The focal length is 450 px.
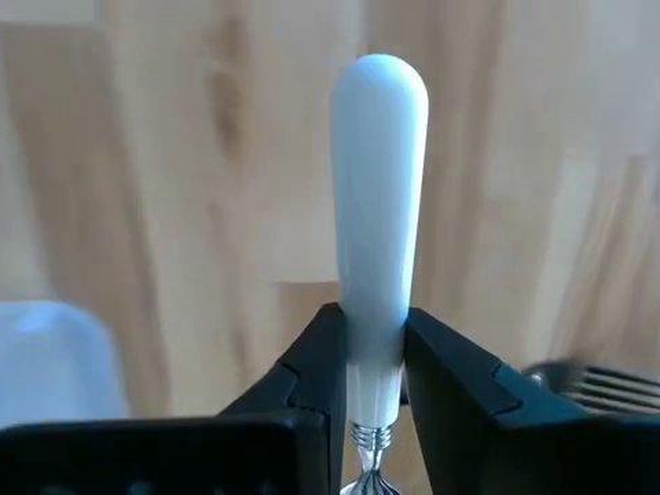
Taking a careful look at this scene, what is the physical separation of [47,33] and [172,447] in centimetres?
17.4

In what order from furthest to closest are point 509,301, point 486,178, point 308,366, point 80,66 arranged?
point 509,301 > point 486,178 > point 80,66 > point 308,366

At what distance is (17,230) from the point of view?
7.09 inches

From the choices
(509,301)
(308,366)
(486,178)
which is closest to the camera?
(308,366)

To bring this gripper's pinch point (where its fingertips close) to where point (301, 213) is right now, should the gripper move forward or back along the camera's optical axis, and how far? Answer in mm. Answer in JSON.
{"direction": "forward", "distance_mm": 76}

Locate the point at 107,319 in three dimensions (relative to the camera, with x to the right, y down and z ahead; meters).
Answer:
(-0.096, 0.031, 0.196)

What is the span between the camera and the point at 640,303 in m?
0.210

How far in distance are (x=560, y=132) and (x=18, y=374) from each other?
25.7 centimetres

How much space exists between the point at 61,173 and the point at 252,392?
0.151 metres

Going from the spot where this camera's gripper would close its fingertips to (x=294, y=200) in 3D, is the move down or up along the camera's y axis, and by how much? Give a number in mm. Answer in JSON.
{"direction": "up", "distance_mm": 38}

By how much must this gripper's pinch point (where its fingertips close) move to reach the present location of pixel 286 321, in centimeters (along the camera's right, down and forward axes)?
(-3.3, 1.4, 9.3)

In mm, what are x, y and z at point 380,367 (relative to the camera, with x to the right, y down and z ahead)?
(11, 26, 96)

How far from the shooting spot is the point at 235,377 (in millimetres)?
210

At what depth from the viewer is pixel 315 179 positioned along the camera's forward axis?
0.180 metres

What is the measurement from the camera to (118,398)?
0.689 feet

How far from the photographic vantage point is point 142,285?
0.191 m

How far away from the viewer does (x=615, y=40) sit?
0.168m

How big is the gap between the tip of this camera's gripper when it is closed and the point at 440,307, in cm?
10.3

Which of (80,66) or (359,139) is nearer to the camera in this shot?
(359,139)

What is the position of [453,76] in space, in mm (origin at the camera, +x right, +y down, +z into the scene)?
(47, -66, 170)

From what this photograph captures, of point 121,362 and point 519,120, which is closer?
point 519,120

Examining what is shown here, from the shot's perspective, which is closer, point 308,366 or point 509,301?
point 308,366

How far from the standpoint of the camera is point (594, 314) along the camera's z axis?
0.211 m

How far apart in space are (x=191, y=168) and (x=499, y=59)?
126mm

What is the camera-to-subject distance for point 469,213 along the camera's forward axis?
18.9cm

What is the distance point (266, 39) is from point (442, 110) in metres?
0.071

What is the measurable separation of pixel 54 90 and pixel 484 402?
17.7 centimetres
